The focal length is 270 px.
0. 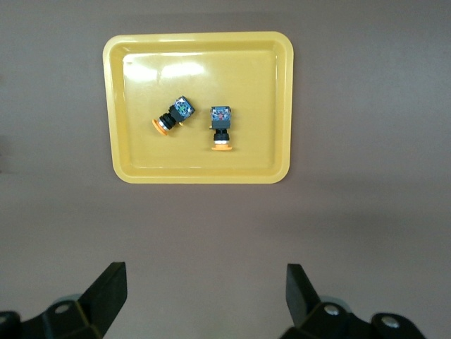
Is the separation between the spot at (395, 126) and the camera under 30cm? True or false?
false

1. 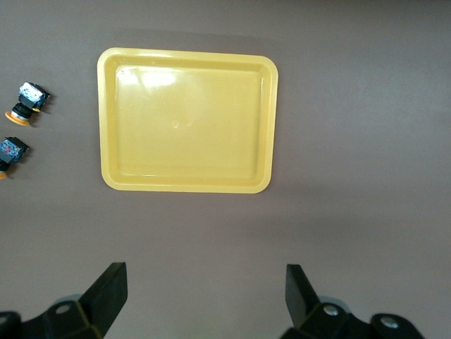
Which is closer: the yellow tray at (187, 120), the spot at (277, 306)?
the yellow tray at (187, 120)

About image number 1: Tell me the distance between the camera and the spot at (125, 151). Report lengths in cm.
approximately 55cm

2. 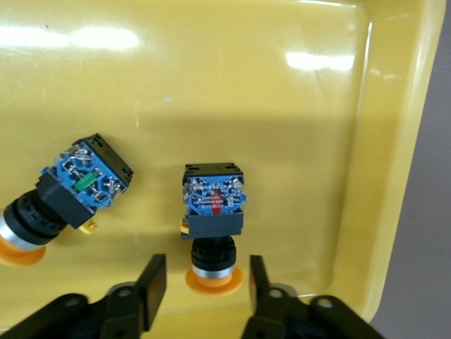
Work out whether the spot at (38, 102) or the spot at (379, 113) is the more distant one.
the spot at (379, 113)

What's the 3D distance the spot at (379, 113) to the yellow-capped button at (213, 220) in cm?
approximately 13cm

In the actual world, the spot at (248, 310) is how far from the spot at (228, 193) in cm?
approximately 11cm

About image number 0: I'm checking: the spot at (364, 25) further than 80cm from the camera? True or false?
false

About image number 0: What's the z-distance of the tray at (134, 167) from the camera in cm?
approximately 54cm

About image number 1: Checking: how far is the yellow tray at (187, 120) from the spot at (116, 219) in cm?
approximately 25cm

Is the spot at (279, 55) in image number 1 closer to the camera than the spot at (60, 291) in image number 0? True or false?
true

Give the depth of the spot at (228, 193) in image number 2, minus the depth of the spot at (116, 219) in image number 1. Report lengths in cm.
-41cm

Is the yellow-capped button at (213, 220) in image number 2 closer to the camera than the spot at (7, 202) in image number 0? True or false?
true

